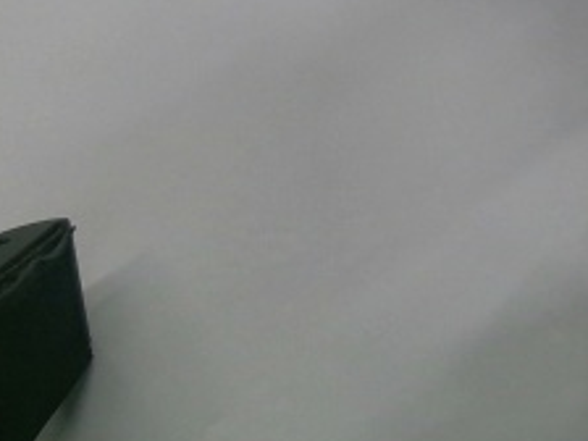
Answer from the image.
From the viewpoint of this shot, is the point at (x=421, y=98) under 6 cm away? Write 1 for yes and 0 for no. 0
What distance is the point at (x=547, y=410) from the camera at? I need it in cm. 9.2 cm
Based on this photo, what's the distance between the point at (x=421, y=98) and the point at (x=279, y=229)? I need it in cm. 4.1 cm
Distance from camera to the point at (x=279, y=437): does it exceed 5 cm? Write 1 for yes and 0 for no. 1
Please compute the straight-line distance between the point at (x=360, y=300) and the point at (x=279, y=437). I need it in cm. 2.7 cm
What is the direct line distance between the point at (x=421, y=137) and the point at (x=371, y=371)? I need it in cm. 4.8 cm
